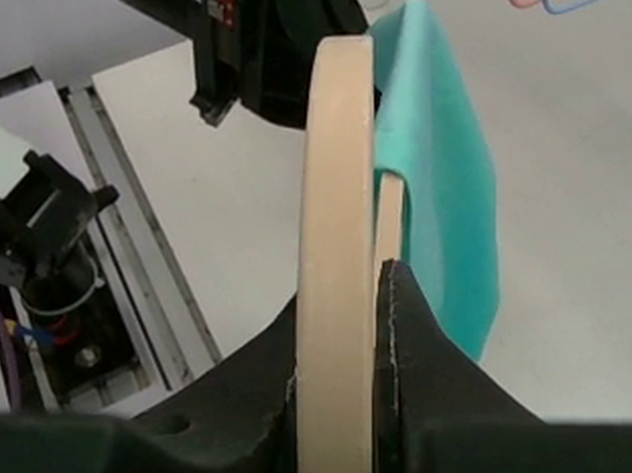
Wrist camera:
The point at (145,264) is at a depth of 29.5 in.
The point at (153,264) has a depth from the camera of 29.4 in.
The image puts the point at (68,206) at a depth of 24.7 in.
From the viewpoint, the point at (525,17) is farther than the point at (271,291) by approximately 7.4 in.
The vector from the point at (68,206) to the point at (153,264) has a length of 5.4 in.
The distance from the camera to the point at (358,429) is 3.0 in.
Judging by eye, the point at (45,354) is 27.0 in from the camera.
